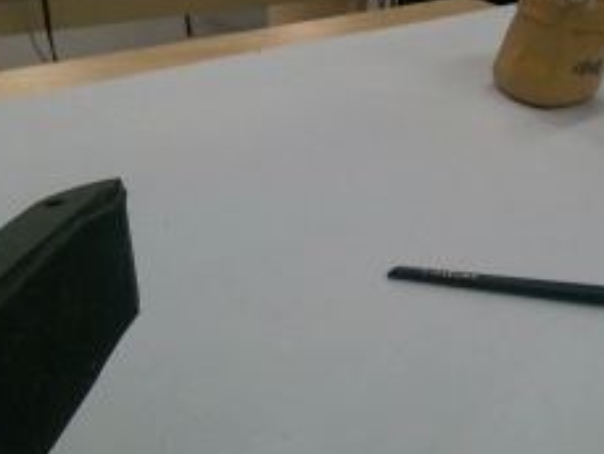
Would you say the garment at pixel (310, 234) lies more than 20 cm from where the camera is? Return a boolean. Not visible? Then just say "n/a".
n/a
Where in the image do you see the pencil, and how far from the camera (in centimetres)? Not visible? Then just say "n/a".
(542, 289), 24.1 cm
